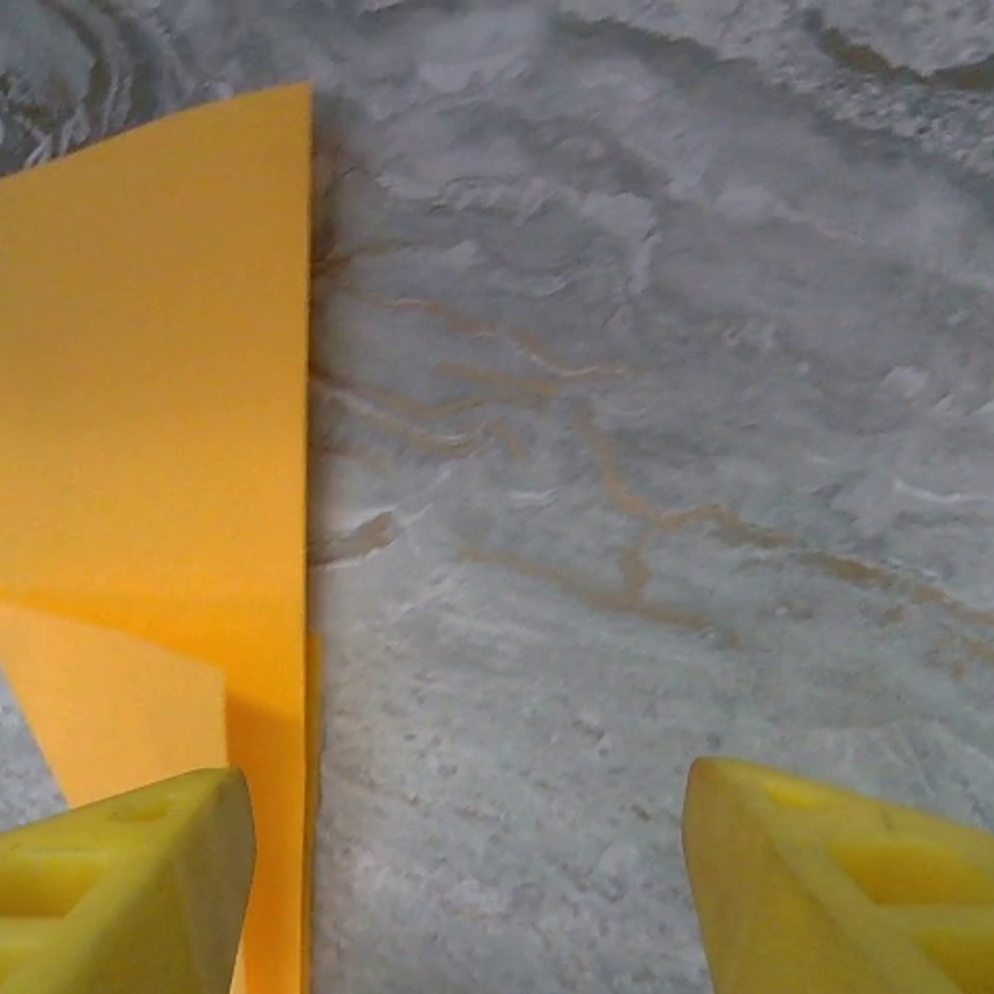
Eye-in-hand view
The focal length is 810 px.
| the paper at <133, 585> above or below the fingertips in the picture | above |
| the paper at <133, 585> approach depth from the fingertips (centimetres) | 7.2 |
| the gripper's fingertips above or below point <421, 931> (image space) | above |
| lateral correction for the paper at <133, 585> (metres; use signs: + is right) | -0.067 |
